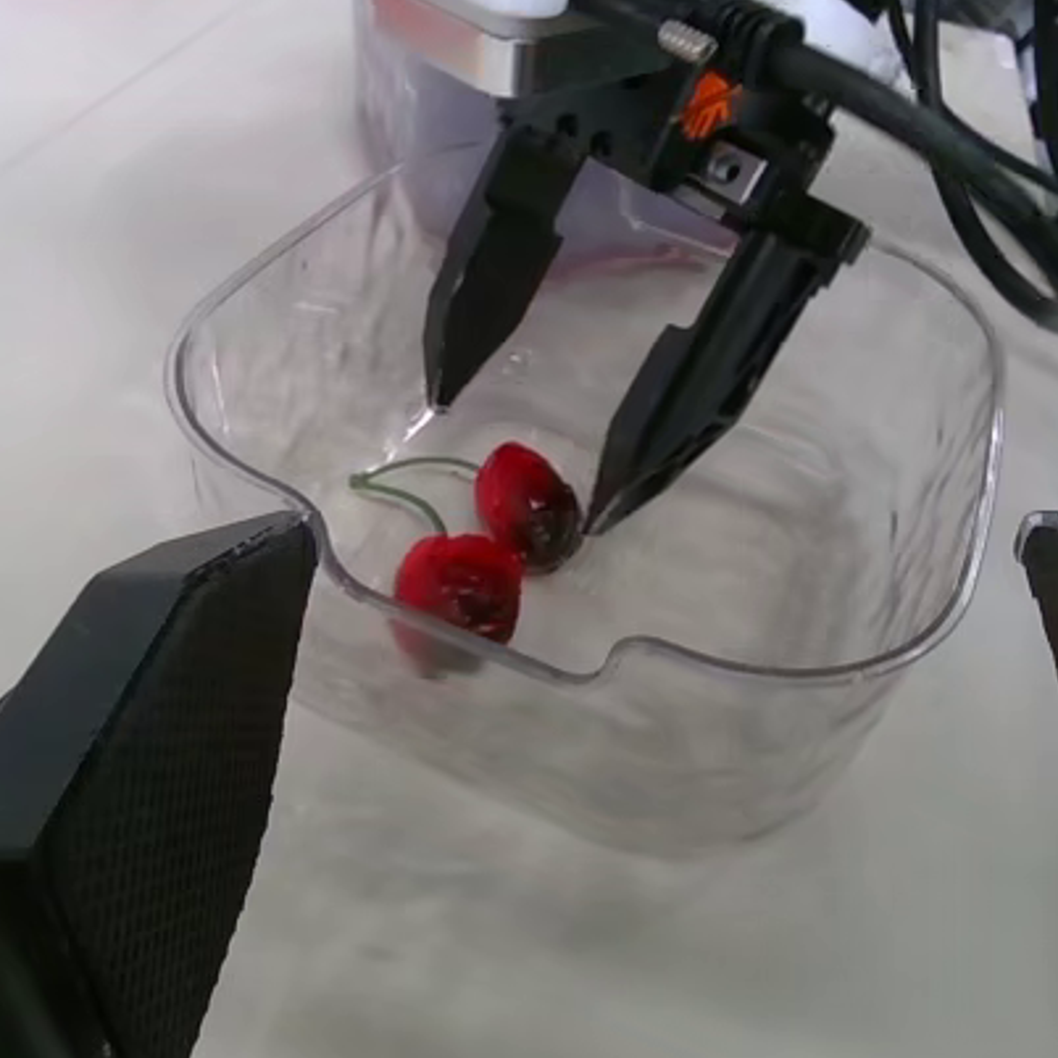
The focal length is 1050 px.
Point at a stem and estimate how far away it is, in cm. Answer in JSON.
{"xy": [359, 480], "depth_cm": 27.9}
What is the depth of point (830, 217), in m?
0.203
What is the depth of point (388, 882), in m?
0.202
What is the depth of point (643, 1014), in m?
0.191
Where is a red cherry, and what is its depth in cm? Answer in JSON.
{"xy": [525, 501], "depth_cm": 25.8}
